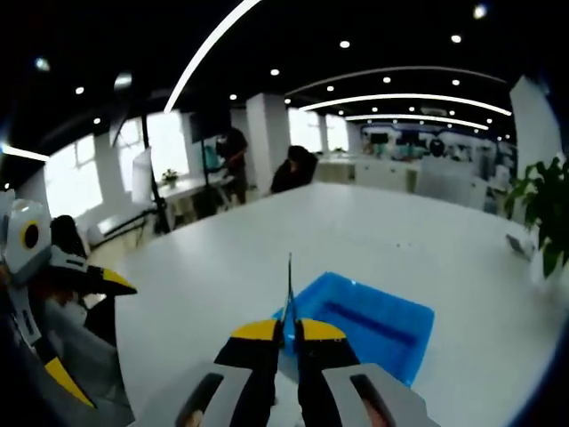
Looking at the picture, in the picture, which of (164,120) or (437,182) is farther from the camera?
(164,120)

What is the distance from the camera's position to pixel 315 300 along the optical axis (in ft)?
0.841

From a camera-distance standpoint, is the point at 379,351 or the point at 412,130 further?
the point at 412,130

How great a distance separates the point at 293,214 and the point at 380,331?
519 millimetres

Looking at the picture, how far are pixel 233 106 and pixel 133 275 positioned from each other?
502.2 cm

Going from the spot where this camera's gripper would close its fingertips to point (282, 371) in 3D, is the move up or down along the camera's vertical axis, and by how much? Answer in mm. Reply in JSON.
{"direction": "down", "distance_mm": 111}

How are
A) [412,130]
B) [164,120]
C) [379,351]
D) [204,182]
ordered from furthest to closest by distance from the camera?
1. [412,130]
2. [164,120]
3. [204,182]
4. [379,351]

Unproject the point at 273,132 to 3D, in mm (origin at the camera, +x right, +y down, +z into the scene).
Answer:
(-304, -2125, 3836)

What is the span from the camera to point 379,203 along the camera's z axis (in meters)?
0.710

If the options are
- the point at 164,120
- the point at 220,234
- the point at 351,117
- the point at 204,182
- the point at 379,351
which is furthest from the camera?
the point at 351,117

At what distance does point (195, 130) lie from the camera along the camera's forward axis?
161.0cm

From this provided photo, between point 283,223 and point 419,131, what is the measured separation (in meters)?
5.580

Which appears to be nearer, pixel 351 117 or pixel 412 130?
pixel 412 130

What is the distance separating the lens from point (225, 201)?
2.349 meters

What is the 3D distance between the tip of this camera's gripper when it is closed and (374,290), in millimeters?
146

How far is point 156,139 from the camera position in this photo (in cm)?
317.0

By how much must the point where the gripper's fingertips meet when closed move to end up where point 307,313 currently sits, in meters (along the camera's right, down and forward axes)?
(0.025, 0.061, 0.122)

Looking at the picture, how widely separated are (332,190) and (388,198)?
0.303m

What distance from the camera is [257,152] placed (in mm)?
4161

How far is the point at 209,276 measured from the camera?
37.6 cm

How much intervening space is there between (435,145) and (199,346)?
5844mm

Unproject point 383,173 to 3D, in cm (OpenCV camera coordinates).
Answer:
(133.3, -74.6, 228.5)

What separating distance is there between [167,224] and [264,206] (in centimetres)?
49.4

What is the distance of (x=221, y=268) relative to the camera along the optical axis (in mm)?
402

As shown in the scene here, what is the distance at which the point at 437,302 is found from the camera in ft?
0.728

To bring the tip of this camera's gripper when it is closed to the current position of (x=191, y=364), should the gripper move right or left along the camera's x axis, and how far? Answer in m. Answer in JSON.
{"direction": "left", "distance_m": 0.133}

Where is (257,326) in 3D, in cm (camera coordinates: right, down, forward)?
(-1.6, 5.3, 9.0)
